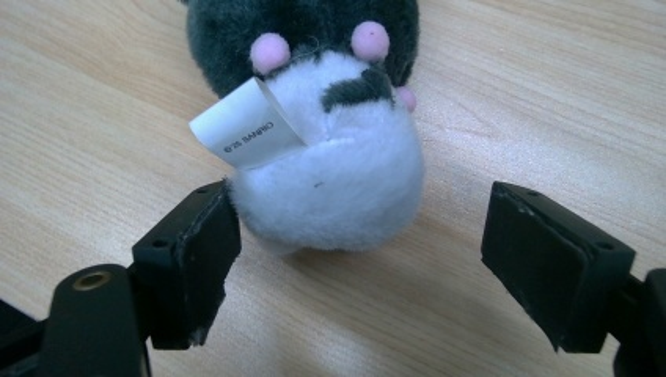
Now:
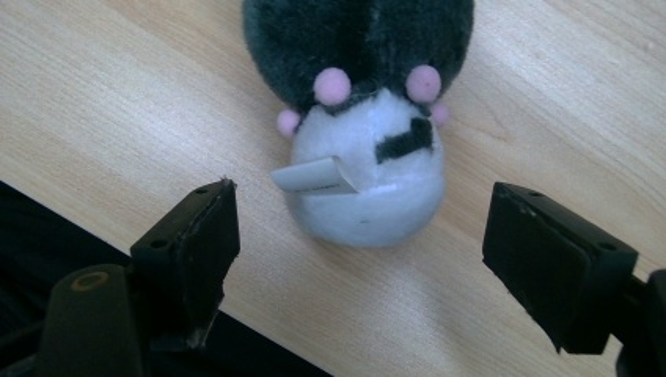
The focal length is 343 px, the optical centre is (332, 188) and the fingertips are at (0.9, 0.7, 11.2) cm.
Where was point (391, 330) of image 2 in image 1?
out of view
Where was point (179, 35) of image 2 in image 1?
[143, 86]
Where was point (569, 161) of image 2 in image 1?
[572, 148]
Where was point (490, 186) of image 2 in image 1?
[490, 188]
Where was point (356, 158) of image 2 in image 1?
[298, 107]
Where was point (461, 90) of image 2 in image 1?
[430, 93]
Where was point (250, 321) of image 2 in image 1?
out of view
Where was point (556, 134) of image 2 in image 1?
[546, 121]
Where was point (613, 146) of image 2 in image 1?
[616, 125]
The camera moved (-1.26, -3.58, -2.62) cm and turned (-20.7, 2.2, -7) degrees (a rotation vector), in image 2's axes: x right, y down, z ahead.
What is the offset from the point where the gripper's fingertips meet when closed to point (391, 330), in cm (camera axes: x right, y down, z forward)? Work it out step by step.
Same point in image 1: out of view, so can't triangulate
Estimated depth: about 15.7 cm
Right of the camera = (x - centre x) * depth / focal length = (391 - 332) * 15.7 / 343 = 2.7 cm
Down from the camera = (y - centre y) * depth / focal length = (330 - 188) * 15.7 / 343 = 6.5 cm
Offset = (right, down, depth) - fingertips = (2.7, 6.5, 15.7) - (0.9, 0.7, 11.2) = (1.8, 5.8, 4.5) cm
Would closing now pinch that exact spot? no
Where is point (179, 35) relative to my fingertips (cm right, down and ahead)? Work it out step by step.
Same point in image 1: (143, 86)
Lens distortion: small
With the camera's turn undone = (143, 86) rotated by (20.7, -2.2, 7) degrees = (106, -110)
Shift in y = -110 - 35 = -145 px
Pixels from centre = -110 - 188 = -298 px
Depth = (focal length * move down - pixels from centre * move ahead) / shift = (343 * (-3.58) - (-298) * (-2.62)) / (-145) = (-1227.94 - 780.76) / (-145) = -2008.7 / (-145) = 13.9 cm
Right of the camera = (x - centre x) * depth / focal length = (179 - 332) * 13.9 / 343 = -6.2 cm
Down from the camera = (y - centre y) * depth / focal length = (35 - 188) * 13.9 / 343 = -6.2 cm
Offset = (right, down, depth) - fingertips = (-6.2, -6.2, 13.9) - (0.9, 0.7, 11.2) = (-7.1, -6.9, 2.7) cm
Would closing now pinch that exact spot? no
